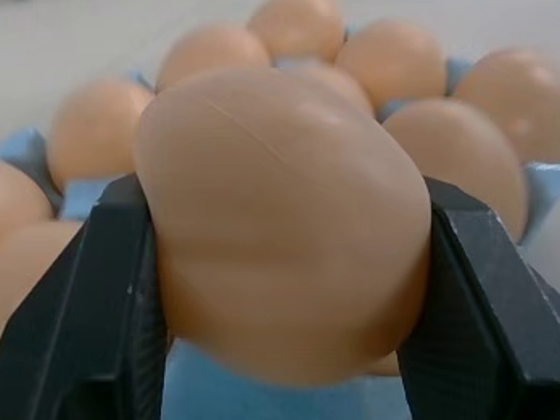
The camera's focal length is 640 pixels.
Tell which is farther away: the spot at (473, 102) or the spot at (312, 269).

That's the spot at (473, 102).

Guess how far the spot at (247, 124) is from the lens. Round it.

It's 8 centimeters away.

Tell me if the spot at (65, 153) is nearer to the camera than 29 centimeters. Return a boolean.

true

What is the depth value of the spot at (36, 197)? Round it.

Roughly 17 centimeters from the viewpoint.

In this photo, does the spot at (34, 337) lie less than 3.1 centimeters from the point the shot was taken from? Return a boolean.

false

